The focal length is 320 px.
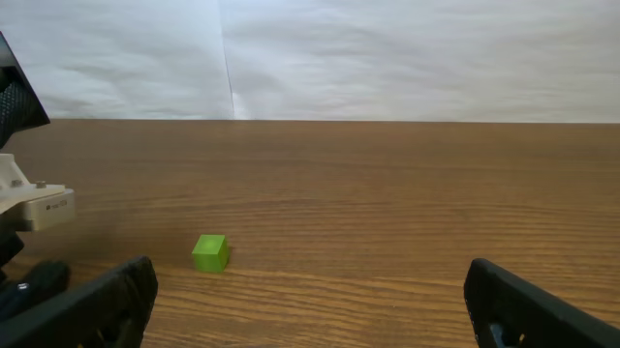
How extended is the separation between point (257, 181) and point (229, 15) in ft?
1.009

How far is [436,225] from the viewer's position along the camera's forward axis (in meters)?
0.364

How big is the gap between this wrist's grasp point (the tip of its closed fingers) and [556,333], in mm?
61

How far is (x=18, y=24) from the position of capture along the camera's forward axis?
1.966 feet

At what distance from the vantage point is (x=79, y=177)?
1.596 ft

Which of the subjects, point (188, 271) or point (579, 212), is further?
point (579, 212)

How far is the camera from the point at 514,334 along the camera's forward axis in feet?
0.252

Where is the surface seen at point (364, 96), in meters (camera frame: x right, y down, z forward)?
(0.107, -0.155, 0.604)

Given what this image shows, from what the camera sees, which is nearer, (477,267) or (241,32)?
(477,267)

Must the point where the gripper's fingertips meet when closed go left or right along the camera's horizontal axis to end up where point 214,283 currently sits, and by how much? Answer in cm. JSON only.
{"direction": "left", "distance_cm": 9.1}

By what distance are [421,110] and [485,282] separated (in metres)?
0.569

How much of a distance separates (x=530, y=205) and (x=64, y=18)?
2.690 ft

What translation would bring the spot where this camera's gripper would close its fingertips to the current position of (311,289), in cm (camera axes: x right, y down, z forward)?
(0.2, 7.5, 19.7)

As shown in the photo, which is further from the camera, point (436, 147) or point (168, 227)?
point (436, 147)

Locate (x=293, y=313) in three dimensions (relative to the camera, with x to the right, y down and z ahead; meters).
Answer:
(-0.013, 0.119, 0.275)

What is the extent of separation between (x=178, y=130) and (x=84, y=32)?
0.817 feet

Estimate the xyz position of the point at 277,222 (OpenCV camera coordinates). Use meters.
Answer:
(-0.037, 0.055, 0.382)

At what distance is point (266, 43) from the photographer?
57.0cm

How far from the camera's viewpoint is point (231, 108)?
25.57 inches

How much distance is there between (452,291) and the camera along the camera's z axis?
288mm

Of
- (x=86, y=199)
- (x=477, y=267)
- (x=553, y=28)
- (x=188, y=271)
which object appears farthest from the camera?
(x=553, y=28)

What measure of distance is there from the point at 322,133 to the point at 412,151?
164 millimetres

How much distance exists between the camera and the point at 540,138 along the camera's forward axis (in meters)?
0.536

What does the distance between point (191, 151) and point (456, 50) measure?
0.487 m

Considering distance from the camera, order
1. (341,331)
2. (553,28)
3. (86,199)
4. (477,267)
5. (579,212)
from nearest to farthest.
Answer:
1. (477,267)
2. (341,331)
3. (579,212)
4. (86,199)
5. (553,28)

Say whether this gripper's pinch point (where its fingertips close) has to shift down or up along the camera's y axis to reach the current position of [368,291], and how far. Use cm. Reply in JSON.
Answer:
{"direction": "down", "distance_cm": 7.5}

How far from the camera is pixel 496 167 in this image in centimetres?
46.5
